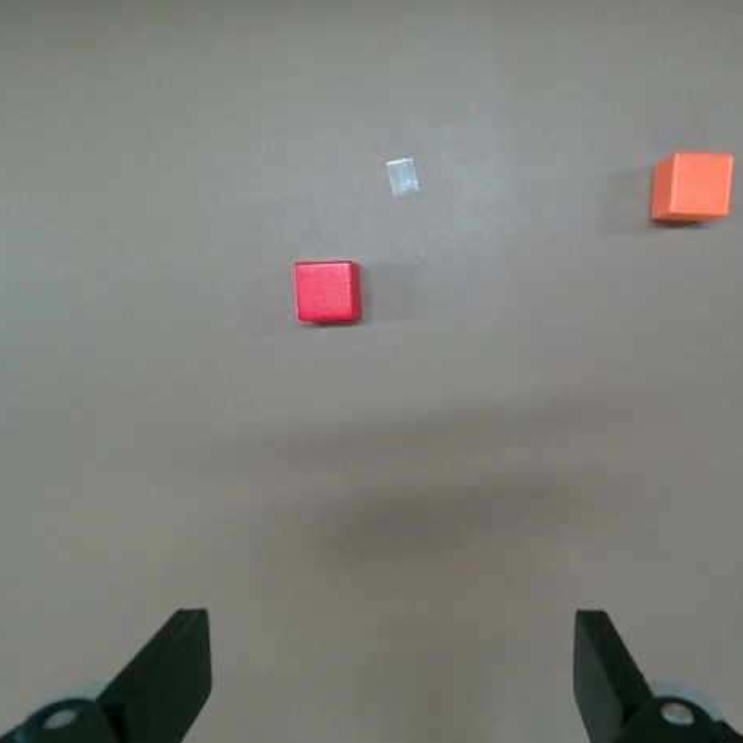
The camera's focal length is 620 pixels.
Q: From this photo, how wide is the red block at pixel column 326, row 286?
[A] 3 inches
[B] 5 inches
[C] 1 inch
[D] 2 inches
A: [D]
Q: Quick one: is the orange block at pixel column 692, row 182 under 1 inch wide?
[A] Yes
[B] No
A: [B]
